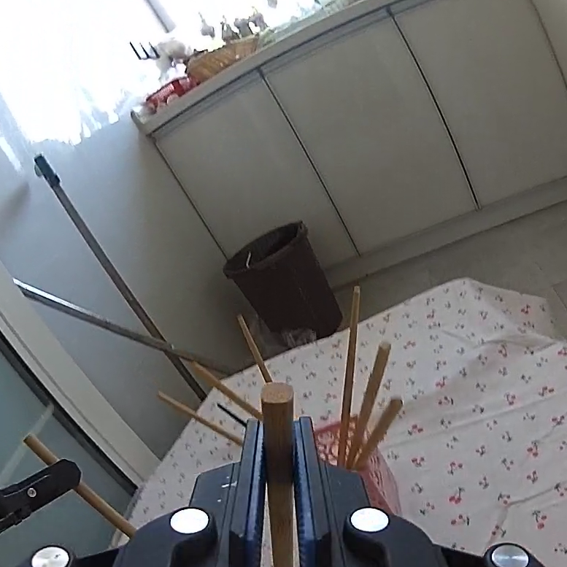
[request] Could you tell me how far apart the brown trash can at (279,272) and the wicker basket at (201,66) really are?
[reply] roughly 72.6 centimeters
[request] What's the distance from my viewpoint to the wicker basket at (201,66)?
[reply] roughly 123.8 centimeters
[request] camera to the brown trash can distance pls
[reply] roughly 114.9 centimeters
